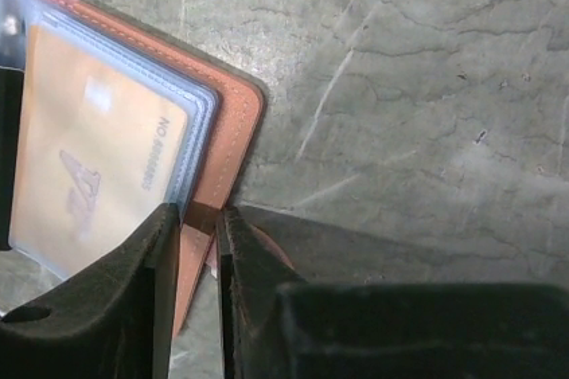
[INFO] claw tip to the gold card at x=102, y=137 distance (mm): 36
